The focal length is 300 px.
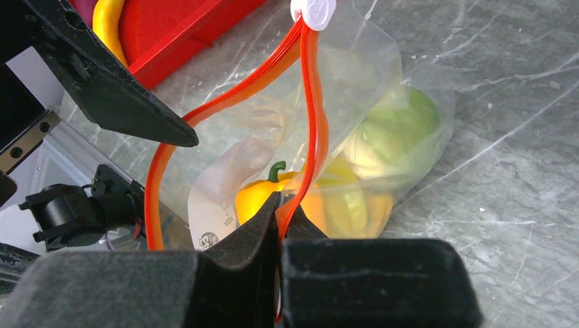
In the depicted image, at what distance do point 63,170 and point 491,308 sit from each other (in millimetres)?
758

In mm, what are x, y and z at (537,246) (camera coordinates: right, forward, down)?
(242, 293, 84)

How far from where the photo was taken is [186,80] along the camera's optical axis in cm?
45.6

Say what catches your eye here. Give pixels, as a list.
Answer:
- red-orange zipper (317, 130)

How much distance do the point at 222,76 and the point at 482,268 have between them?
40.4cm

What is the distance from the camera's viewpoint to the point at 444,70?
314 mm

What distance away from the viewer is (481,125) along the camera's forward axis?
30.4cm

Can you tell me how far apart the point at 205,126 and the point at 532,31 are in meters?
0.41

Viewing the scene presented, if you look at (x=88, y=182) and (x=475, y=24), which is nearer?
(x=475, y=24)

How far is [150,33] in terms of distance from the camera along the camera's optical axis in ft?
1.55

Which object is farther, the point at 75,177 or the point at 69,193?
the point at 75,177

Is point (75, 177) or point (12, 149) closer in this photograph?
point (12, 149)

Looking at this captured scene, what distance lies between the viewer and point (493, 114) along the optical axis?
29.9 centimetres

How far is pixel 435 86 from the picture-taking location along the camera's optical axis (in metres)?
0.32

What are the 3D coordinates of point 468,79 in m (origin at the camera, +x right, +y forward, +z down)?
(0.180, 0.306, -0.086)

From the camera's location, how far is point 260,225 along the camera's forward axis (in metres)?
0.10

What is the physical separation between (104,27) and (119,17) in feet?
0.10

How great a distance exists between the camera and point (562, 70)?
27.4 cm
